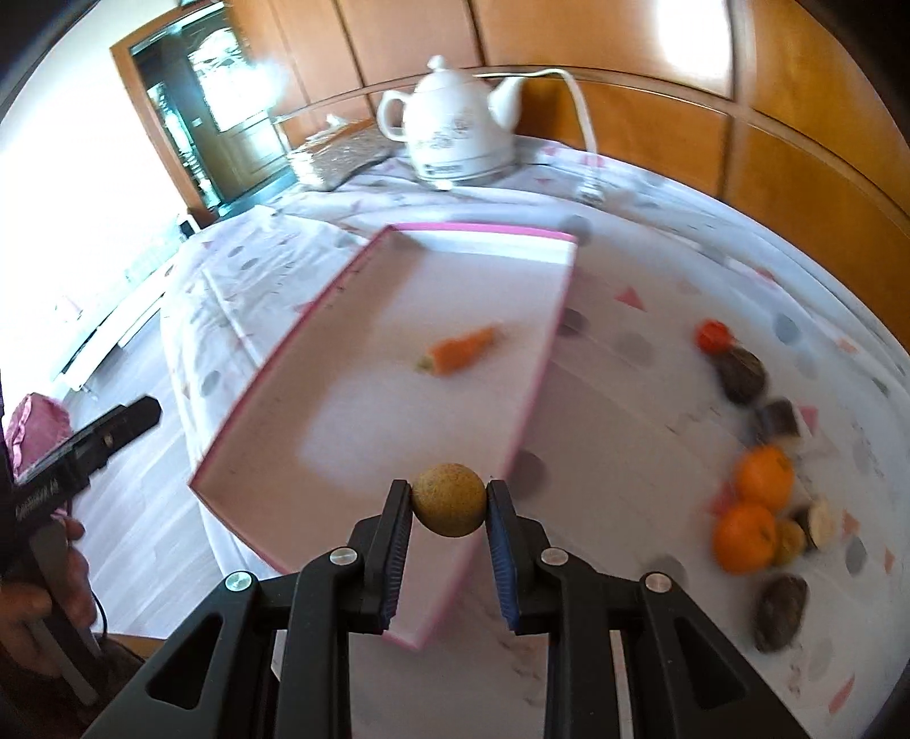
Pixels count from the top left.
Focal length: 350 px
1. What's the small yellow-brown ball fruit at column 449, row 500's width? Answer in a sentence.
Measured across, the small yellow-brown ball fruit at column 449, row 500 comes to 0.9 inches.
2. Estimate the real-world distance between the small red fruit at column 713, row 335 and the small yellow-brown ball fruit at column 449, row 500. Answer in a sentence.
Between the small red fruit at column 713, row 335 and the small yellow-brown ball fruit at column 449, row 500, the distance is 8.8 inches.
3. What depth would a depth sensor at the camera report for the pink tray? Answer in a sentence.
Measured from the camera, the pink tray is 12.4 inches away.
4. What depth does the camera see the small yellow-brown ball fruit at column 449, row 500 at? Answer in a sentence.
Seen from the camera, the small yellow-brown ball fruit at column 449, row 500 lies at a depth of 4.1 inches.
